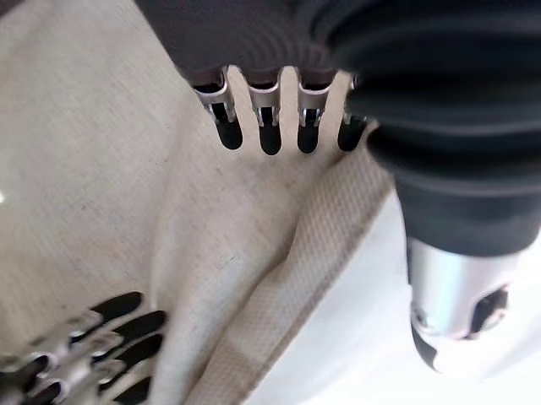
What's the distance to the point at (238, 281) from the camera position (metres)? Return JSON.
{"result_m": 0.177}
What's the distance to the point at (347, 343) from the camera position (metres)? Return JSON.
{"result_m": 0.159}
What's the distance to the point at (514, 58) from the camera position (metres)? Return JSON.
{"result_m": 0.042}
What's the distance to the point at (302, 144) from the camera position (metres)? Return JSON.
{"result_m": 0.171}
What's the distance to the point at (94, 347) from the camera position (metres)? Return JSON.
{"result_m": 0.172}
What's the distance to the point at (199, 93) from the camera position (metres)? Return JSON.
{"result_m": 0.118}
